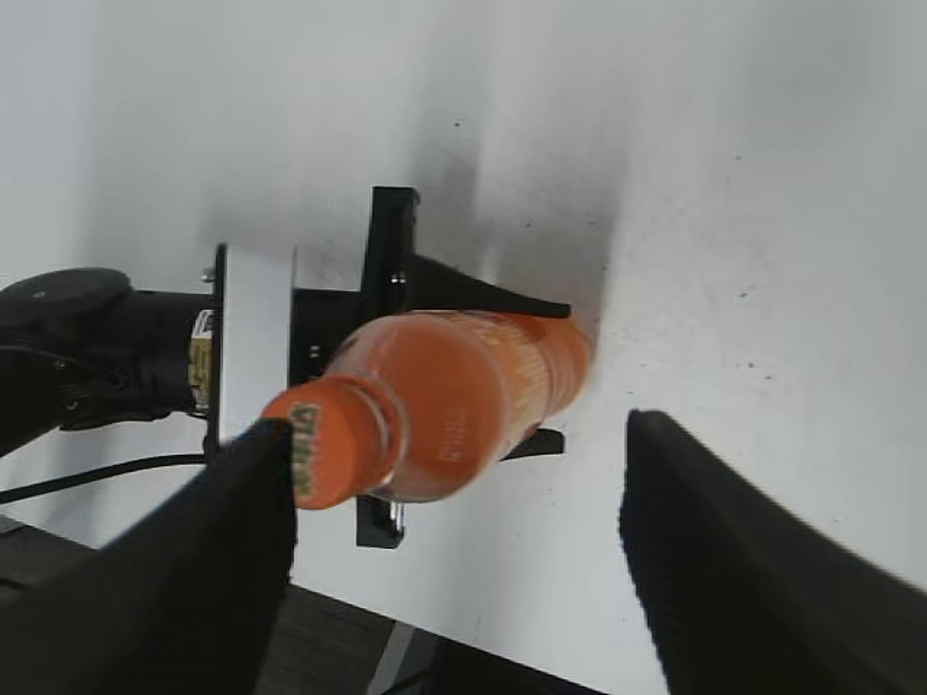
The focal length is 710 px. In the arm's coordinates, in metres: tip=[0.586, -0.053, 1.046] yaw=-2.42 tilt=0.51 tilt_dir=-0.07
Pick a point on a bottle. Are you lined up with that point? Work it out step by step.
Bottle: pixel (464, 398)
Where the gripper would land: (636, 333)
Offset right in the image: about -0.028 m
Offset up in the image: about -0.003 m
Image right, in the arm's axes = (cos(yaw), sin(yaw)) = (cos(-2.42), sin(-2.42)) = (-0.751, -0.661)
Image up, in the arm's axes = (-sin(yaw), cos(yaw)) = (0.661, -0.751)
Move = offset right * image right + offset up * image up = -0.028 * (-0.751, -0.661) + (-0.003) * (0.661, -0.751) = (0.019, 0.021) m
New position = tip + move = (0.586, -0.053) + (0.019, 0.021) = (0.605, -0.032) m
Length of the move = sqrt(0.019^2 + 0.021^2) = 0.028 m
Lined up (within 0.02 m)? 0.028 >= 0.02, so no
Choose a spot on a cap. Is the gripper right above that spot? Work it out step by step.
Cap: pixel (317, 442)
Where the gripper would land: (636, 333)
Offset right in the image: about -0.046 m
Offset up in the image: about -0.005 m
Image right, in the arm's axes = (cos(yaw), sin(yaw)) = (cos(-2.42), sin(-2.42)) = (-0.751, -0.661)
Image up, in the arm's axes = (-sin(yaw), cos(yaw)) = (0.661, -0.751)
Move = offset right * image right + offset up * image up = -0.046 * (-0.751, -0.661) + (-0.005) * (0.661, -0.751) = (0.031, 0.034) m
New position = tip + move = (0.586, -0.053) + (0.031, 0.034) = (0.617, -0.019) m
Length of the move = sqrt(0.031^2 + 0.034^2) = 0.046 m
Lined up (within 0.02 m)? 0.046 >= 0.02, so no
